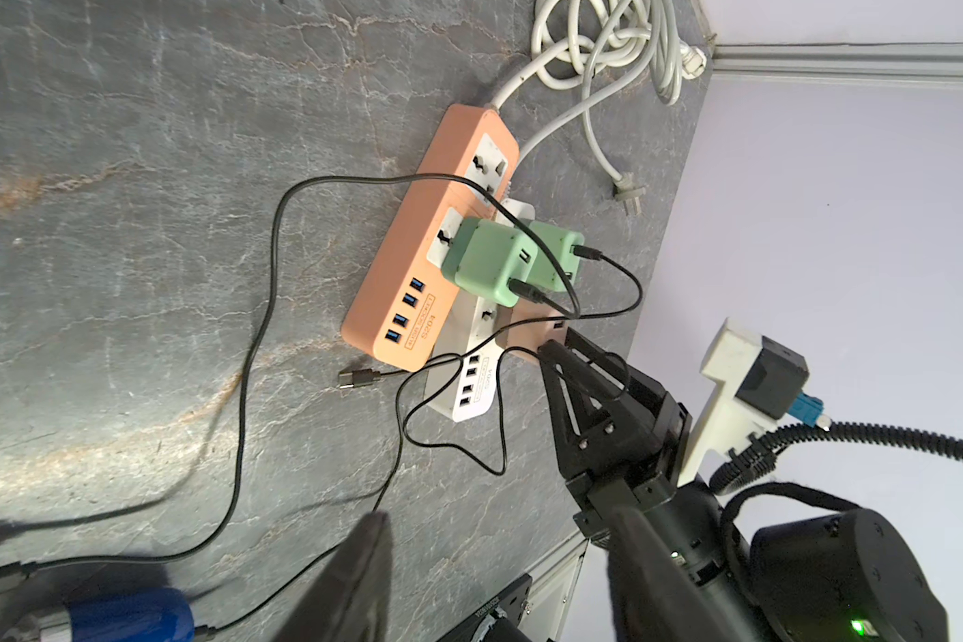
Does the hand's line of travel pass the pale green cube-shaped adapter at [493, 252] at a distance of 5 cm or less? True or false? true
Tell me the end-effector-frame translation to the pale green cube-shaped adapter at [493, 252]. 0.1 cm to the right, then 2.1 cm down, then 18.2 cm forward
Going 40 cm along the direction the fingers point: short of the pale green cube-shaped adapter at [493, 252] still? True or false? false
